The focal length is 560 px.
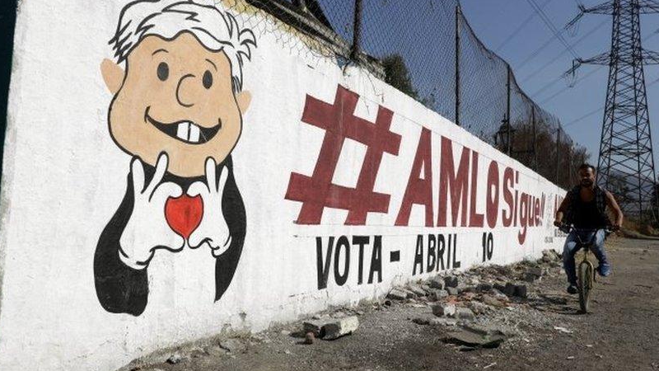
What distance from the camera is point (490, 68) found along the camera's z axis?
920 cm

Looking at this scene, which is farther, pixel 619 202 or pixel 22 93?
pixel 619 202

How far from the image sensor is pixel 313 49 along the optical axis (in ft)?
14.6

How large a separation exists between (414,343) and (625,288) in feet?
16.6

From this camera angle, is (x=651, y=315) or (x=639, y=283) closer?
(x=651, y=315)

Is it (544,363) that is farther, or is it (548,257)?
(548,257)

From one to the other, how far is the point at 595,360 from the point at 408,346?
1241 mm

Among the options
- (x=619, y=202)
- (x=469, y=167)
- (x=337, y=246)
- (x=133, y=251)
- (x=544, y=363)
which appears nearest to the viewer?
(x=133, y=251)

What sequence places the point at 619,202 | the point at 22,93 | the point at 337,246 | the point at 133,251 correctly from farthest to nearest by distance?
the point at 619,202
the point at 337,246
the point at 133,251
the point at 22,93

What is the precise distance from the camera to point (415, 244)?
6.30 metres

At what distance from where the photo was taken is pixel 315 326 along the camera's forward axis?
13.2 ft

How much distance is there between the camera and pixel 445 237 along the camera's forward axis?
7.20 m

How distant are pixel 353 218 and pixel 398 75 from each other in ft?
6.53

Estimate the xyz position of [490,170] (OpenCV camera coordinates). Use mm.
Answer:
(2692, -255, 9194)

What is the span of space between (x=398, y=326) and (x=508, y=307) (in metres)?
1.63

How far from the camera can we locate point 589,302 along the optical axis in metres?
6.26

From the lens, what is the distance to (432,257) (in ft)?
22.2

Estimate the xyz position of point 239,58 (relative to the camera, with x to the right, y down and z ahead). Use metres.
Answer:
(-0.58, -0.82, 3.59)

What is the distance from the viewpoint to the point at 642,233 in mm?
36880

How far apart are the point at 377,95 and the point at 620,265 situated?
9215 mm

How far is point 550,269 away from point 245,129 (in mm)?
8675

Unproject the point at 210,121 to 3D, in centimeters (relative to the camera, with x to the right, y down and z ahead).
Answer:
(-71, -38, 335)

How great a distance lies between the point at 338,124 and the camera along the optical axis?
4.82 metres
